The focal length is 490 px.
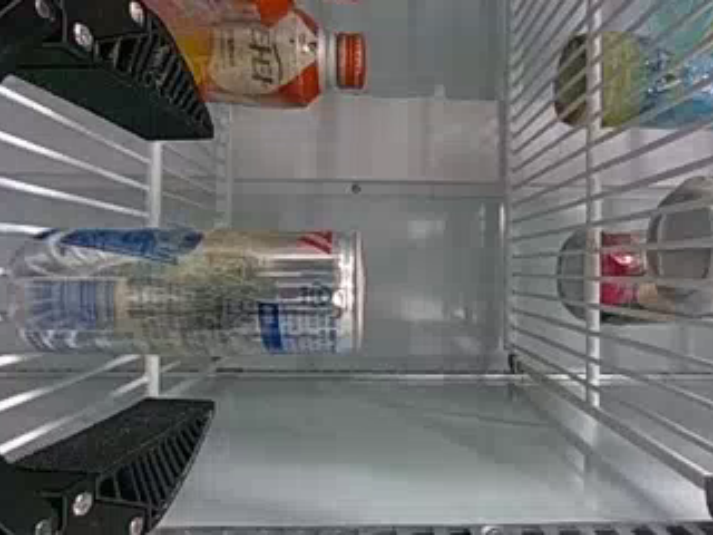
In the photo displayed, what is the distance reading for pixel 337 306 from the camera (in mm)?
191

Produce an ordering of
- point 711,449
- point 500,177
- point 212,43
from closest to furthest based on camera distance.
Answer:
point 711,449
point 212,43
point 500,177

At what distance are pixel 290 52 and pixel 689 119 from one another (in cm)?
27.8

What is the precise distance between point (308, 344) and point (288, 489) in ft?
0.251

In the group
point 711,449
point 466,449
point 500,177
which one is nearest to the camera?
point 711,449

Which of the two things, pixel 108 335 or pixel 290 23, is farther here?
pixel 290 23

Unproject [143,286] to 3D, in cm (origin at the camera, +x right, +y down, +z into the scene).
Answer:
(-8.2, 0.7, 19.3)

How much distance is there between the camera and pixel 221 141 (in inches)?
18.50

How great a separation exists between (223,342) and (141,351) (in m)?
0.037

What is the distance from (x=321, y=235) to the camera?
0.676ft

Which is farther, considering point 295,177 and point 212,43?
point 295,177

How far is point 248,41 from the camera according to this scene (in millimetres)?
310

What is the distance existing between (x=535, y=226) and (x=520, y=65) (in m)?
0.154

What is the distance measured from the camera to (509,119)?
1.514 feet

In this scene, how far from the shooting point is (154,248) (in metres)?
0.200

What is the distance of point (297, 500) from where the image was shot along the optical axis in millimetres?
211

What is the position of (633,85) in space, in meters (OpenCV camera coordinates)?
(0.169, -0.111, 0.282)

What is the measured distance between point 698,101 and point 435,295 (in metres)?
0.265

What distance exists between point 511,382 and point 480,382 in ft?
0.095

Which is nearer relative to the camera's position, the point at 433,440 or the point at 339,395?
the point at 433,440

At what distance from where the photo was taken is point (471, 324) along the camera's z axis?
472 millimetres

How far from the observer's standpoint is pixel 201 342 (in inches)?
7.74

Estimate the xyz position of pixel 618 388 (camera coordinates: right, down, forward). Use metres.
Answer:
(0.235, 0.109, 0.418)
